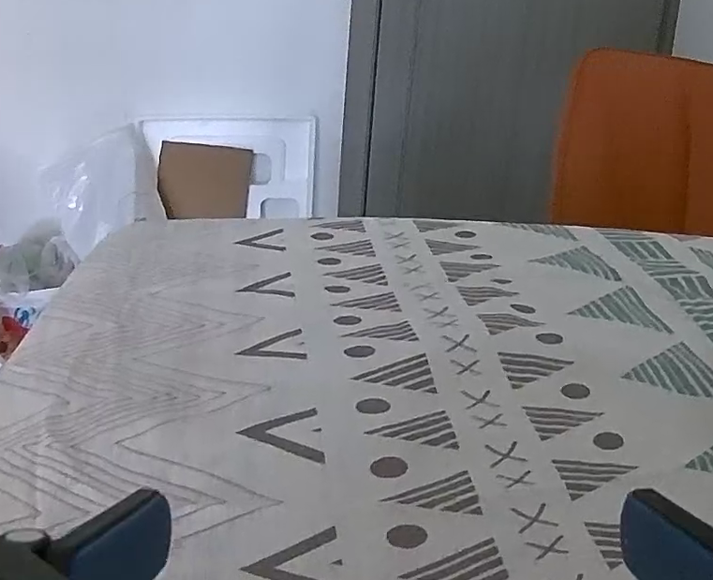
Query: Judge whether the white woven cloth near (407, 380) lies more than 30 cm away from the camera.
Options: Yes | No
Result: Yes
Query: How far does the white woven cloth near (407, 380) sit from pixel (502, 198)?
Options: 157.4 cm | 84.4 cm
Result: 157.4 cm
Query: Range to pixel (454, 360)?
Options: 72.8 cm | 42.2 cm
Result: 42.2 cm
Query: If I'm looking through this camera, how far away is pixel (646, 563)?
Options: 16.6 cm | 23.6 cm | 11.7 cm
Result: 11.7 cm
